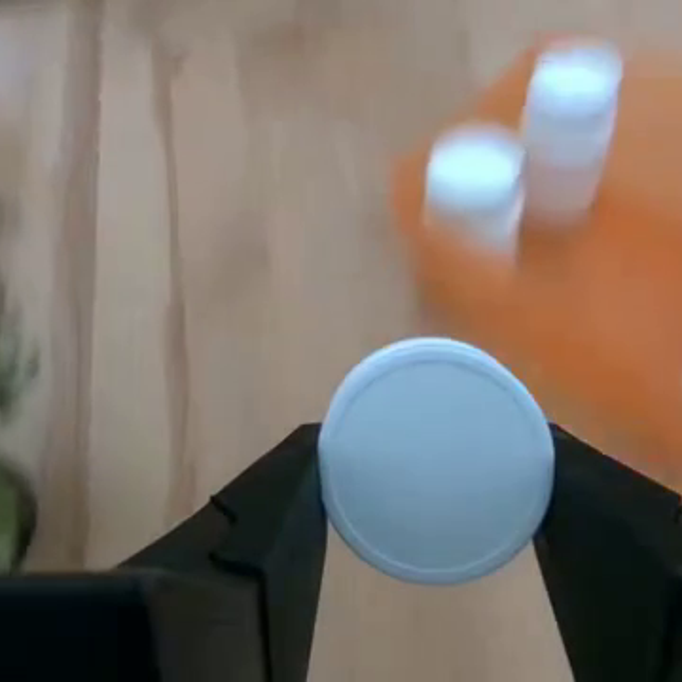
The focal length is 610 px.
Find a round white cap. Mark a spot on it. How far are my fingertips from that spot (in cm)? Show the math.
Where the fingertips would meet: at (423, 446), depth ~ 10.9 cm
Round white cap: at (432, 438), depth ~ 9.4 cm
Ahead = object depth - fingertip depth = 9.4 - 10.9 = -1.5 cm
Right of the fingertips ~ 0.0 cm
Down from the fingertips ~ -0.4 cm
Distance = sqrt(ahead**2 + right**2 + down**2) = sqrt((-1.5)**2 + 0.0**2 + (-0.4)**2) = 1.6 cm
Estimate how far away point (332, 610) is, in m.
0.23
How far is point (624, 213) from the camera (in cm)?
30.4
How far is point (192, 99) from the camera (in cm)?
38.9
